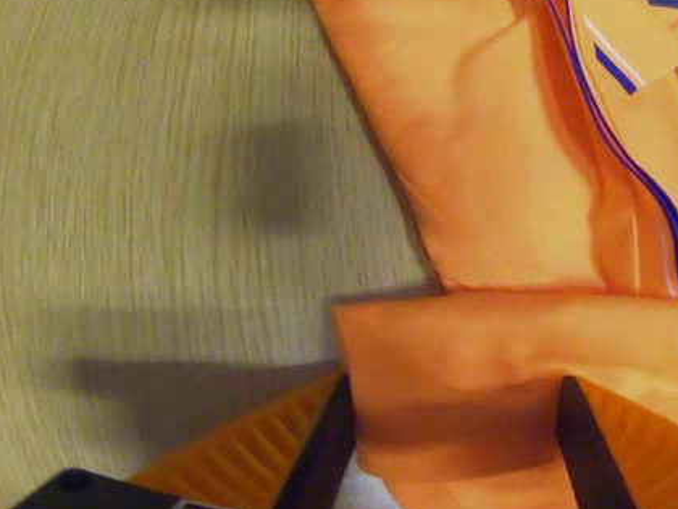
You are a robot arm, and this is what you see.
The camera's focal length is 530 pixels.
Operator: Is the separation between pixel 556,84 and the camera under 0.1 m? Answer yes or no.
Robot: No
Operator: Let me know the depth of pixel 360,97. [m] Digits only.
Robot: 0.176
Operator: camera to pixel 364,353 distance pls
[m] Digits only.
Robot: 0.157
Operator: What depth does the camera see pixel 252,70 at, in m? Digits only.
Robot: 0.180
Operator: What distance separates pixel 364,353 from pixel 252,70, in m? Digits only.
Robot: 0.120
Operator: Please verify whether the lens is less than 0.4 m from pixel 326,20. Answer yes or no.
Robot: Yes
Operator: How much distance separates the camera from pixel 596,29, in m? Digits only.
Robot: 0.179
